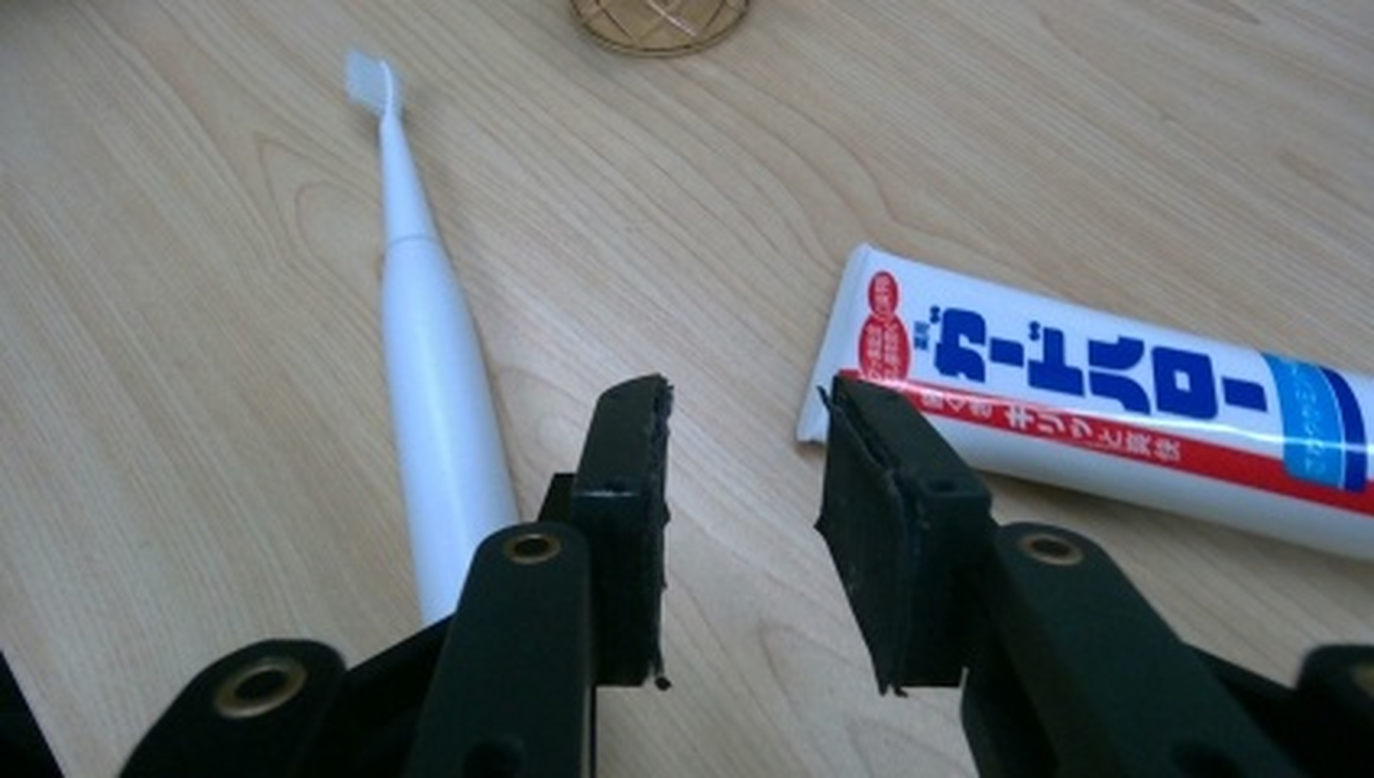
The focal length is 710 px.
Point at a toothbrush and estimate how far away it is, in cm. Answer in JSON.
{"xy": [455, 478], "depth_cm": 16.8}
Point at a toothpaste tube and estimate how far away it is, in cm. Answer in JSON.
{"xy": [1100, 403], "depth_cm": 15.9}
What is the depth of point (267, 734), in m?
0.051
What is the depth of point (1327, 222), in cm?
21.3
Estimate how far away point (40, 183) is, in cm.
23.2
